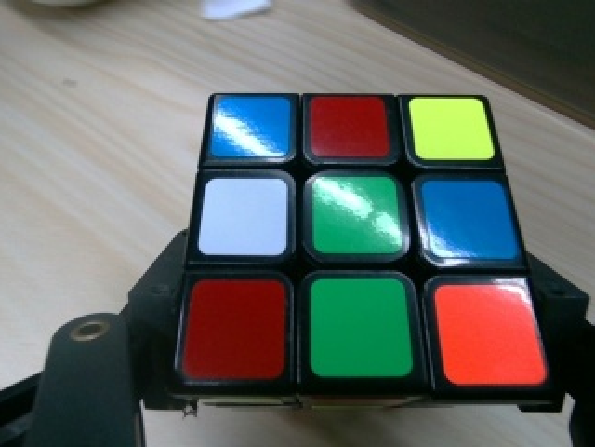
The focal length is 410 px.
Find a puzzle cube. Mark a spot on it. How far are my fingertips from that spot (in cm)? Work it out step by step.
Where the fingertips would meet: at (332, 246), depth ≈ 11.2 cm
Puzzle cube: at (359, 241), depth ≈ 7.0 cm
Forward = object depth - fingertip depth = 7.0 - 11.2 = -4.2 cm
Right of the fingertips ≈ 0.1 cm
Down from the fingertips ≈ -0.3 cm
Total distance = √(forward² + right² + down²) = √((-4.2)² + 0.1² + (-0.3)²) = 4.2 cm
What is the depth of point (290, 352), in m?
0.061
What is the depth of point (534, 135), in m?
0.167
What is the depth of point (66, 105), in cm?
18.4
